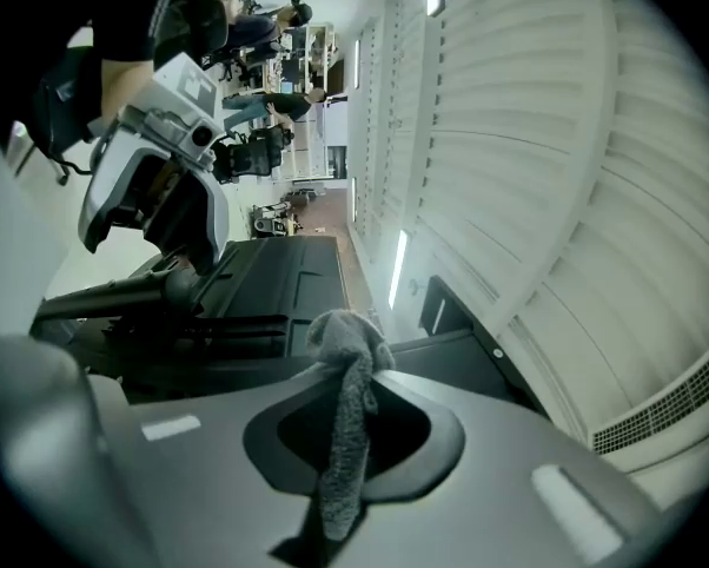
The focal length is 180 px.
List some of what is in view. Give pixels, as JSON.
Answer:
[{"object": "cloth", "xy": [344, 449]}]

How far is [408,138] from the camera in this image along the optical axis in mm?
2074

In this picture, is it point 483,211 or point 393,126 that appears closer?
point 483,211

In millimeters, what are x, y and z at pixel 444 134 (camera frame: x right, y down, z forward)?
(925, -1550, 1389)

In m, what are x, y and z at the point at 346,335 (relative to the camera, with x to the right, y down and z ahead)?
(-0.004, 0.029, 0.099)

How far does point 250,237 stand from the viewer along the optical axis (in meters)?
3.423

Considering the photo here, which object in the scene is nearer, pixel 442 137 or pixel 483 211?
pixel 483 211

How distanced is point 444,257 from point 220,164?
2916 millimetres

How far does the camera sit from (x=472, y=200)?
1271 millimetres

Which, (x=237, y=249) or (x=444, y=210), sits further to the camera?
(x=444, y=210)

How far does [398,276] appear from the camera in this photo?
207.6 centimetres

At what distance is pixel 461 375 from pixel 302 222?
5818 millimetres

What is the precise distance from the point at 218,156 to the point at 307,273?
97.90 inches

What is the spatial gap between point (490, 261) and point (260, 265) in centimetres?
152.9

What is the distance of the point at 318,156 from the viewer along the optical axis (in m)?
4.034

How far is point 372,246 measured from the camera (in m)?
4.213

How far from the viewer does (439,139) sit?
1.473 m

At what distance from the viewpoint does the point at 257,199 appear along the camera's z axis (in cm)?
372.9
